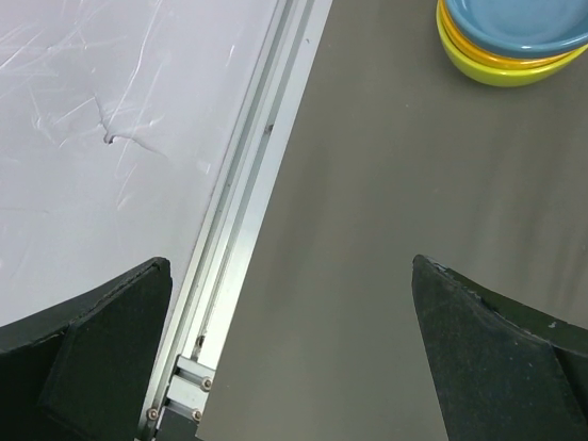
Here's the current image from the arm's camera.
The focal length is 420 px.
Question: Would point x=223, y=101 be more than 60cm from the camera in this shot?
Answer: no

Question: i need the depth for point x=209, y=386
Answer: 38.4cm

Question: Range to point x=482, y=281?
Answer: 31.9cm

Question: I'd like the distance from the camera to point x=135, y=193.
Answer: 34.8cm

